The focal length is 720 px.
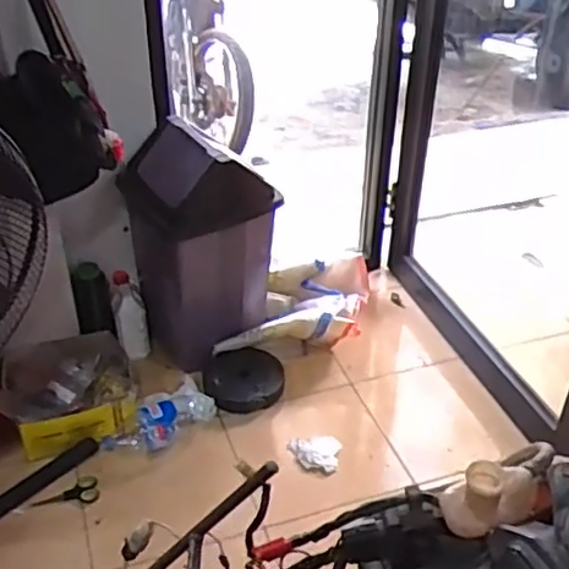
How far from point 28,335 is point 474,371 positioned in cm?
101.2

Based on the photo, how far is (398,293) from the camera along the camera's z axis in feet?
6.489

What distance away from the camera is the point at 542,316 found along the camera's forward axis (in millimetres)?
1886

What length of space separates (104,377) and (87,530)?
0.322 metres

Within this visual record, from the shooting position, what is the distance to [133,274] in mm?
1687

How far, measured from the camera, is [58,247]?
1502 mm

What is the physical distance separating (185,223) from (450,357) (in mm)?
756

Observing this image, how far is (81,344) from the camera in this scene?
1.576 metres

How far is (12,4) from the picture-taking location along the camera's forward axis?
1.208m

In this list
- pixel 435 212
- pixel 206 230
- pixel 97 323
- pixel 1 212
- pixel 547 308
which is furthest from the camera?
pixel 435 212

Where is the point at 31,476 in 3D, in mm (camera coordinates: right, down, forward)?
(-498, 377, 1396)

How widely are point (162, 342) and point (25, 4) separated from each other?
841mm

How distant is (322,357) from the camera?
67.56 inches

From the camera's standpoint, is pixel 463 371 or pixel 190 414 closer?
pixel 190 414

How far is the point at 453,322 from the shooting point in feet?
5.832

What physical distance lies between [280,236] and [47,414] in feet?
3.105

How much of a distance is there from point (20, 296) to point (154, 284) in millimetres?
724

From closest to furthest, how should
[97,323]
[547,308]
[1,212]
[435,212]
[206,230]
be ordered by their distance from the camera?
[1,212] → [206,230] → [97,323] → [547,308] → [435,212]

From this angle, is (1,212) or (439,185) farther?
(439,185)

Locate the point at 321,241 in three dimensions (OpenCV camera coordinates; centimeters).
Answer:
(11.4, -13.3, 224.9)

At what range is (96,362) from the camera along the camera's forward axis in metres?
1.539

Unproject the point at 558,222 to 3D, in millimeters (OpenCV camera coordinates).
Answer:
(845, -192, 2247)

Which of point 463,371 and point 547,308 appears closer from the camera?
point 463,371
